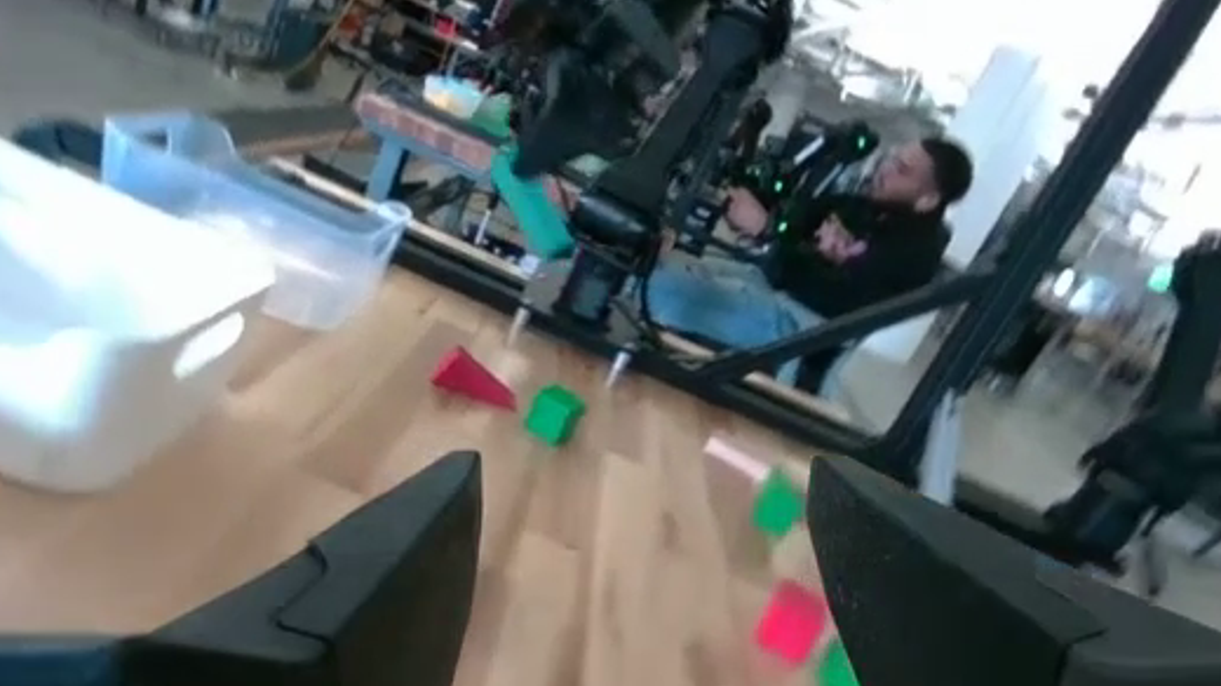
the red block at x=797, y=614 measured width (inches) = 1.2
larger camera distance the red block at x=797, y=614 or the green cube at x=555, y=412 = green cube
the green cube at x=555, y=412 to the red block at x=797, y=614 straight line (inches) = 8.5
